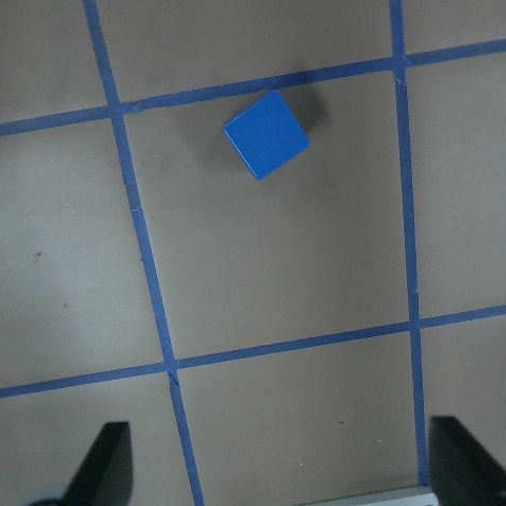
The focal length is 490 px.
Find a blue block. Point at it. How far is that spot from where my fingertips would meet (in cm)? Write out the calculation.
Where the fingertips would meet: pixel (276, 429), depth ≈ 16.0 cm
Blue block: pixel (267, 136), depth ≈ 36.8 cm
Ahead = object depth − fingertip depth = 36.8 − 16.0 = 20.8 cm
Right of the fingertips ≈ 0.8 cm
Down from the fingertips ≈ -14.5 cm
Distance = √(ahead² + right² + down²) = √(20.8² + 0.8² + (-14.5)²) = 25.4 cm
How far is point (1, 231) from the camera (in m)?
0.430
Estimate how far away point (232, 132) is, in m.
0.366
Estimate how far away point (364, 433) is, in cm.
50.7
